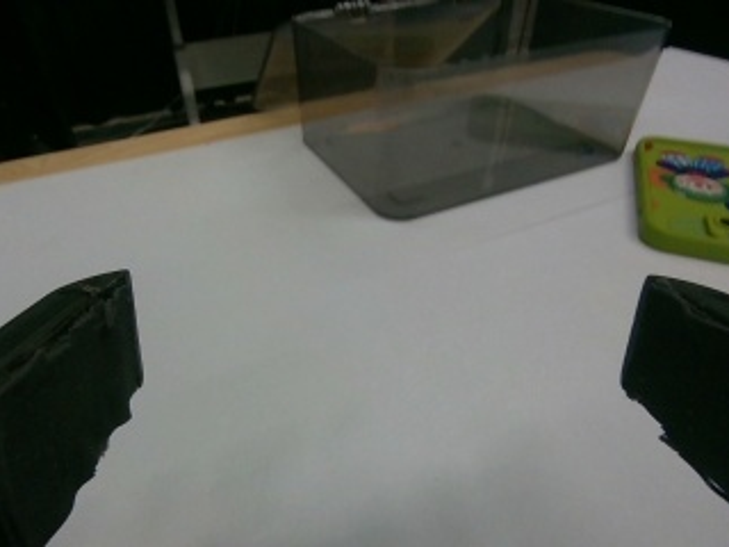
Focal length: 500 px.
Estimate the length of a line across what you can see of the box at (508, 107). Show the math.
Real size ≈ 25.5 cm
Edges: (301, 111), (638, 105)
Size in the image = sqrt((638 - 301)^2 + (111 - 105)^2) = 337 px
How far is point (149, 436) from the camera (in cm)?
21.0
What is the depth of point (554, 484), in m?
0.19
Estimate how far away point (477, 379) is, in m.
0.23
